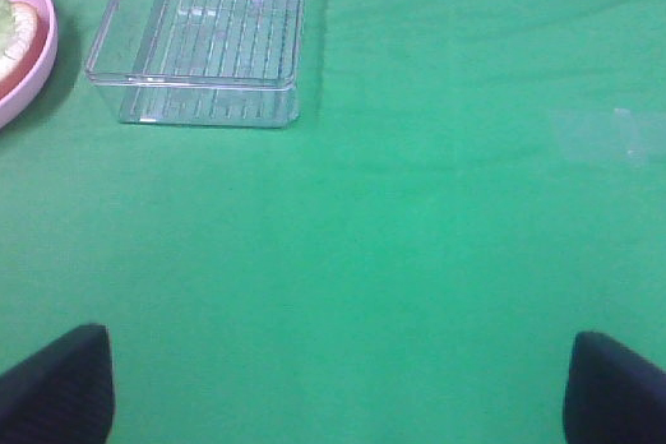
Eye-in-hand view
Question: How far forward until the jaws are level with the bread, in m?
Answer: 0.334 m.

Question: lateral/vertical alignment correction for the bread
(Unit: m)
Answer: That's 0.217 m left and 0.004 m up.

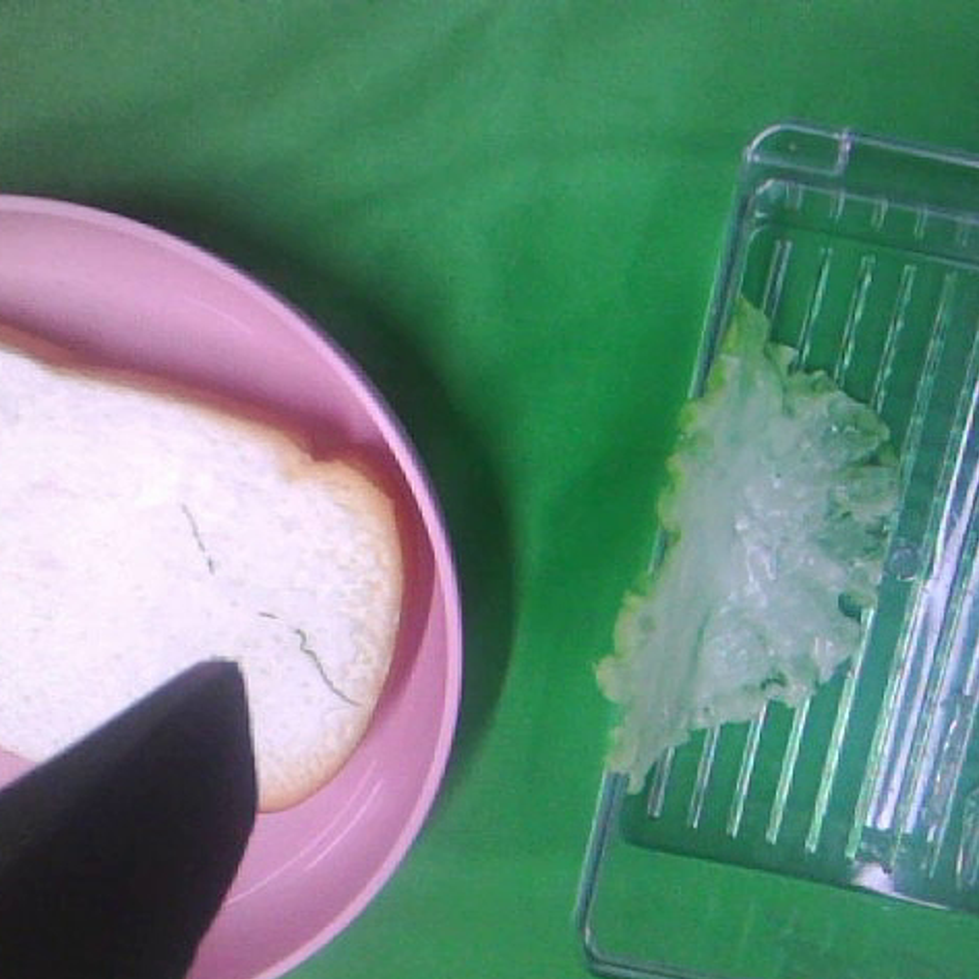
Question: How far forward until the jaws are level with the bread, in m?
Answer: 0.123 m.

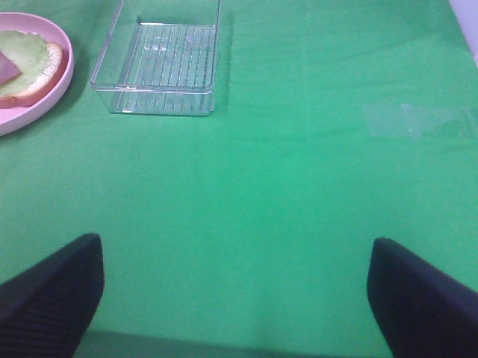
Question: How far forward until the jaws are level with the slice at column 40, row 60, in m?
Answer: 0.364 m.

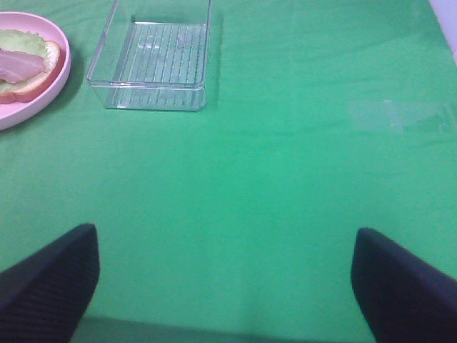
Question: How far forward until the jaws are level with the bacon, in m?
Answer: 0.346 m.

